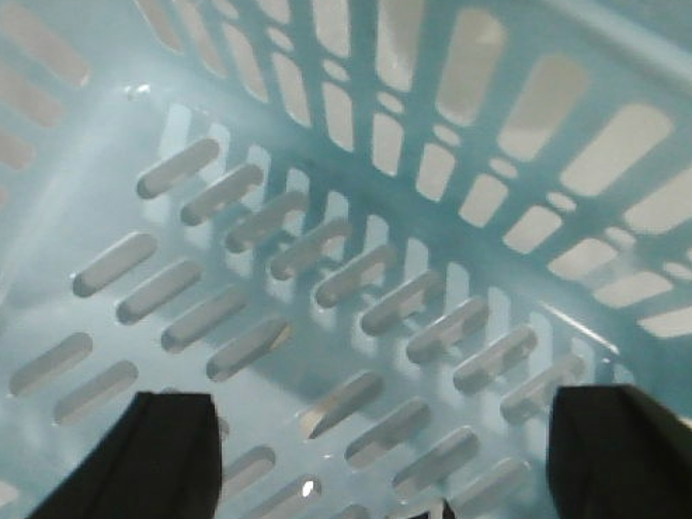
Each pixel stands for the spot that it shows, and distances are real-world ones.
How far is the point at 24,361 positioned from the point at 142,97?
0.12 metres

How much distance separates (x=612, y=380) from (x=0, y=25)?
253mm

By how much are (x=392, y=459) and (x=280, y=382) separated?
5.4cm

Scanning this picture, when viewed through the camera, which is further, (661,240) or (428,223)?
(428,223)

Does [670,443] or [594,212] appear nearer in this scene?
[670,443]

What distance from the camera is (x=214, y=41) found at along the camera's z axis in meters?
0.24

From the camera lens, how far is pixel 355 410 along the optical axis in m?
0.28

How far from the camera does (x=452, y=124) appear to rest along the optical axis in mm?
189

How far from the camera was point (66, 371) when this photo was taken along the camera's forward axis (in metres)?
0.28

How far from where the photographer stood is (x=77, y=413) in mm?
283

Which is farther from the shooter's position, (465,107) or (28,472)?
(28,472)

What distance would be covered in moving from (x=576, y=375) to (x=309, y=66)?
160 mm

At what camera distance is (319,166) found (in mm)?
288

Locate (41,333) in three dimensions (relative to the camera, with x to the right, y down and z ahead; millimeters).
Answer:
(-123, 30, 287)

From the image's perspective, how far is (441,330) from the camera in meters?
0.28

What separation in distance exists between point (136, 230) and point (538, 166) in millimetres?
176

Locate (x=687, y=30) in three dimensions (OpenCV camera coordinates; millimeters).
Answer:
(57, -38, 113)

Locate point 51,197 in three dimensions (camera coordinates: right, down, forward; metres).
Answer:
(-0.120, -0.026, 0.289)

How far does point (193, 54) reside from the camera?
267 millimetres

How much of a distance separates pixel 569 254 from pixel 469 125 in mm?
72

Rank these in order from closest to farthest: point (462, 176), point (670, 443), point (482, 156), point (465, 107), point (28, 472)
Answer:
point (670, 443), point (465, 107), point (482, 156), point (462, 176), point (28, 472)

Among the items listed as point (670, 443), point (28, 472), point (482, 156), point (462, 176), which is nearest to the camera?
point (670, 443)

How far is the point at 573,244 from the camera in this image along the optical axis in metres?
0.22
